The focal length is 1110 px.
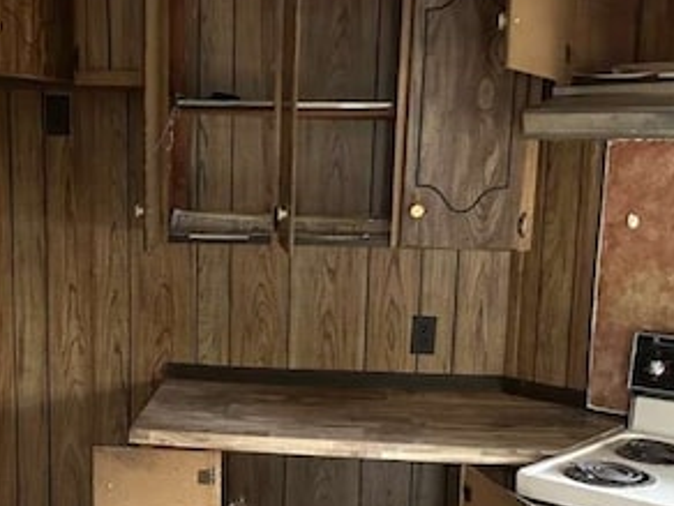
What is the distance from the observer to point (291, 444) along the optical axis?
2.51m

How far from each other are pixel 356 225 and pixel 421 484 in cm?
74

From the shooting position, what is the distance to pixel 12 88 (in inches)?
118

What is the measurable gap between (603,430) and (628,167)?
64 cm

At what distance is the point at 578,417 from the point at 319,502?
753mm

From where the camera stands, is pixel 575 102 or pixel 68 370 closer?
pixel 575 102

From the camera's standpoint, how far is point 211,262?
304 centimetres

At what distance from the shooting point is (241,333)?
3061 mm

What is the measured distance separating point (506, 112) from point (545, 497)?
954 mm

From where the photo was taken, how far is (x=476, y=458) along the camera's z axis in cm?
248

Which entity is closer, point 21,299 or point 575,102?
point 575,102

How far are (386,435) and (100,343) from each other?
0.94 meters

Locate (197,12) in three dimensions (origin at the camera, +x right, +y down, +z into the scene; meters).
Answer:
(-0.36, -0.62, 2.93)

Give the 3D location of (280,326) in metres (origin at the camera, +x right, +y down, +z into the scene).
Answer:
(-0.16, 0.20, 3.05)

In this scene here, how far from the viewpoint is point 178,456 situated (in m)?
2.55

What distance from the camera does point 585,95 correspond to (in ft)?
8.59

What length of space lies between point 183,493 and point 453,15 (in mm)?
1301

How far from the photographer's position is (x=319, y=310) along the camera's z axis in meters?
3.05

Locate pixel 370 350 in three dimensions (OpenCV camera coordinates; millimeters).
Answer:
(90, 266, 3058)

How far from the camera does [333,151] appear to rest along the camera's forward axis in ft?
9.82
